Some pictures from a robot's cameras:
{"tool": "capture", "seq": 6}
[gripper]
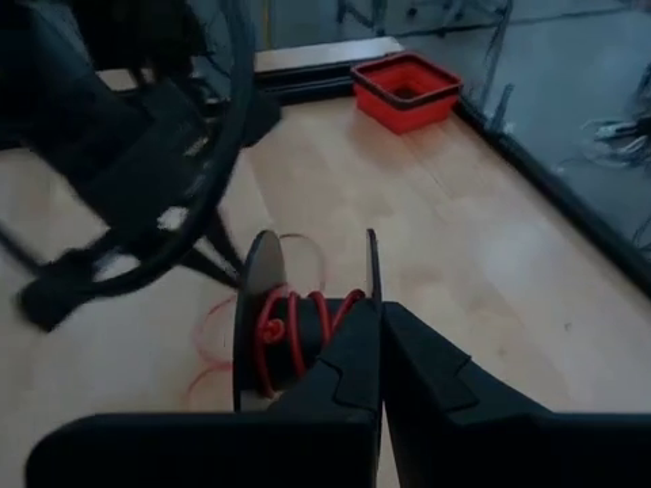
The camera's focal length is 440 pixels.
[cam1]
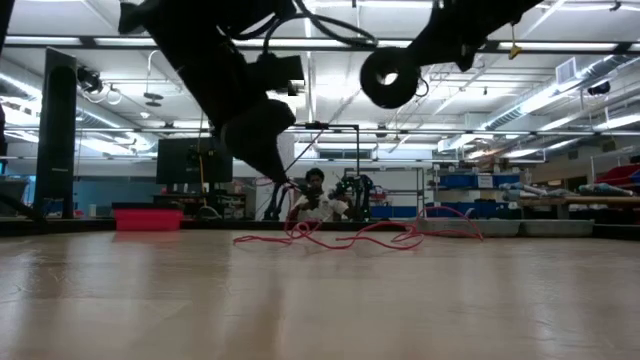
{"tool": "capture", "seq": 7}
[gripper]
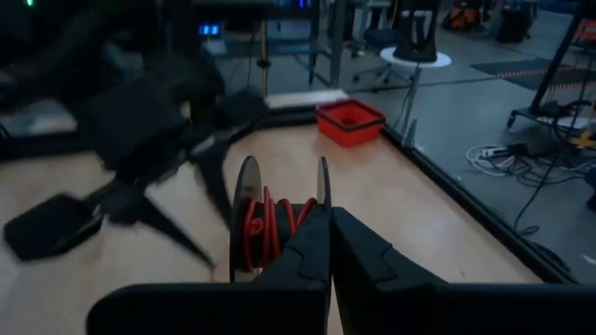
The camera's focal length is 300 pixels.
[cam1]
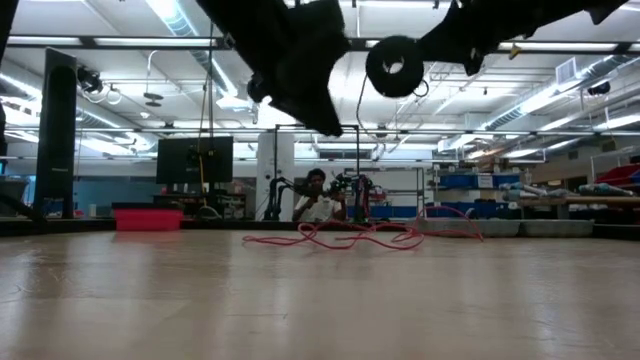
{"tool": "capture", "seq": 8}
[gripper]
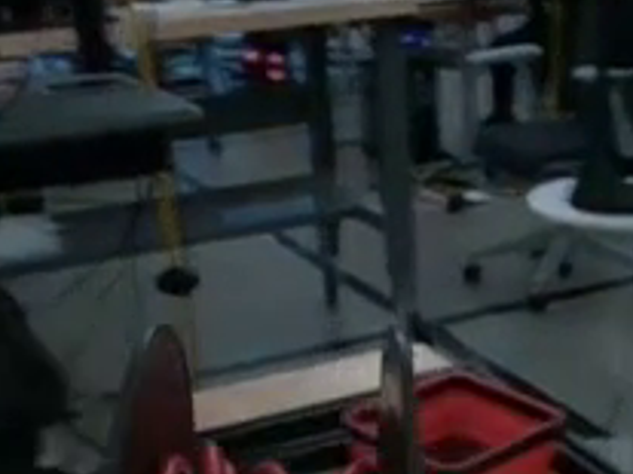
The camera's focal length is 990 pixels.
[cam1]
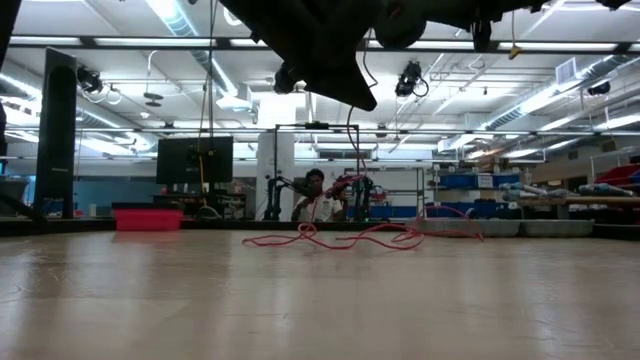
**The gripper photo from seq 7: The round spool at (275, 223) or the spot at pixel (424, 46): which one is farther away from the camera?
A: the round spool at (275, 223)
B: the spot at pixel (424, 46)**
B: the spot at pixel (424, 46)

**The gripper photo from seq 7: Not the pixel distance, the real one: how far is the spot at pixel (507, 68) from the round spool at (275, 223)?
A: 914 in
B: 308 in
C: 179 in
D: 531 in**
C: 179 in

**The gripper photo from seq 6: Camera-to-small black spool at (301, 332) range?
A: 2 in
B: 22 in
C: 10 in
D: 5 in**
D: 5 in

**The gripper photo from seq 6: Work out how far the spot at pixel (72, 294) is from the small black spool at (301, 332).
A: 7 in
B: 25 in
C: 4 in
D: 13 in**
A: 7 in

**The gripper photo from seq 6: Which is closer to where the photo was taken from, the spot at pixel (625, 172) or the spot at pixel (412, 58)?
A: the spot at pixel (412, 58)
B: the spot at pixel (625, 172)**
A: the spot at pixel (412, 58)

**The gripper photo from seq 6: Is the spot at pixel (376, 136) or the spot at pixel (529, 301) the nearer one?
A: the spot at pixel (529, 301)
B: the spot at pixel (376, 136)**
A: the spot at pixel (529, 301)

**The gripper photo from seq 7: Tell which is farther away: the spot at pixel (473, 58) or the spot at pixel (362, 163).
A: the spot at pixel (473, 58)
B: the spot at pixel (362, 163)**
A: the spot at pixel (473, 58)

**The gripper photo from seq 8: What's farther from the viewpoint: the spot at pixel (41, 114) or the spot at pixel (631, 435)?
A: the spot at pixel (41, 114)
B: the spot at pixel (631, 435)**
B: the spot at pixel (631, 435)

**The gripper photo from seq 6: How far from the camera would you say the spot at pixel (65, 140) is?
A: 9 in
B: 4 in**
A: 9 in

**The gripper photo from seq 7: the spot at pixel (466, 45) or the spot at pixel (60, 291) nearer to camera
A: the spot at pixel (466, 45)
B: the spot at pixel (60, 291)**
B: the spot at pixel (60, 291)

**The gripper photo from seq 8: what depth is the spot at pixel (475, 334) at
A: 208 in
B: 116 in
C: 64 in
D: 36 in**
B: 116 in

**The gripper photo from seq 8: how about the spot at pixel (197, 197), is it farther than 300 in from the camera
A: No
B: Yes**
A: No

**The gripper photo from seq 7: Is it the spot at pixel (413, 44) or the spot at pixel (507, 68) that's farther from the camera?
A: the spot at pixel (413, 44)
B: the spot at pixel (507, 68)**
B: the spot at pixel (507, 68)

